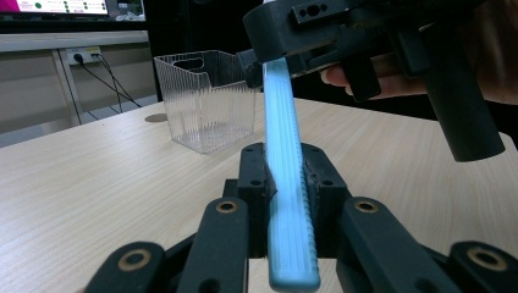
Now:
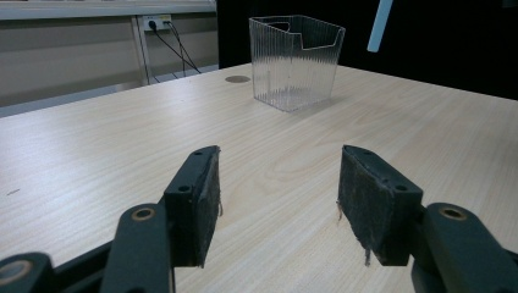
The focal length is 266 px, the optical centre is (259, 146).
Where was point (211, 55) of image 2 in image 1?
[149, 86]
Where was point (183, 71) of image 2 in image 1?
[119, 104]
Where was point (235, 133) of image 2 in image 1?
[141, 188]
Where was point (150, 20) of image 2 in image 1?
[76, 53]
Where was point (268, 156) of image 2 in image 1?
[175, 214]
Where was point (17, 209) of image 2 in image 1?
out of view
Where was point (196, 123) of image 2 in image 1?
[97, 180]
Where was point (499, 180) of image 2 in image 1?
[410, 209]
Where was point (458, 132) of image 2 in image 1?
[375, 158]
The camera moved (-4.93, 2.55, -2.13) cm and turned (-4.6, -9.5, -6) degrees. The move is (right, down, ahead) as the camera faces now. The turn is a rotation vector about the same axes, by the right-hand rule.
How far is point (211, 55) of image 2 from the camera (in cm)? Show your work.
Same point in image 1: (149, 86)
Lens distortion: small
Without the rotation = (149, 86) rotated by (4.6, 9.5, 6) degrees = (203, 58)
Disparity in x = 203 - 211 = -8 px, too small to triangulate
Depth ≈ 186.6 cm
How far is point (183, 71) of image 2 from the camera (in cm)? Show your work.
Same point in image 1: (119, 104)
Lens distortion: small
Without the rotation = (119, 104) rotated by (4.6, 9.5, 6) degrees = (175, 74)
Disparity in x = 175 - 183 = -8 px, too small to triangulate
Depth ≈ 175.7 cm
